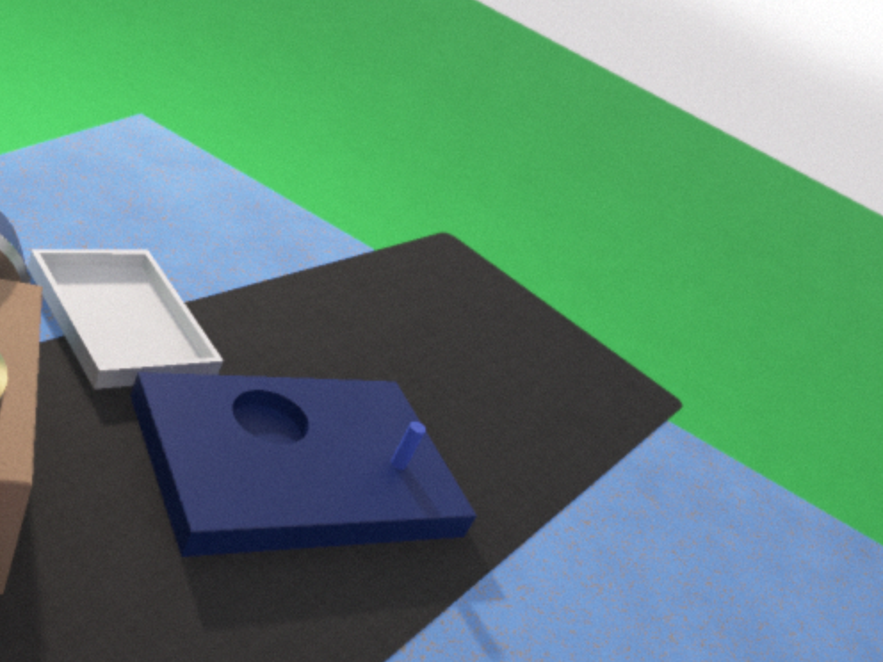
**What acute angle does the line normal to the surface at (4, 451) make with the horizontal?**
approximately 90 deg

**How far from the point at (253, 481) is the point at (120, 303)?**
approximately 6 inches

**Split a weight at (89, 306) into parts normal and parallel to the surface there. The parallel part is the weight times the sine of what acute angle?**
approximately 0 deg

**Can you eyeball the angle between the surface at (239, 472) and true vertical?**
approximately 90 deg

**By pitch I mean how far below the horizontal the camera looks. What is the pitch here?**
approximately 29 deg

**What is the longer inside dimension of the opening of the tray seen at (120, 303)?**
approximately 4 inches

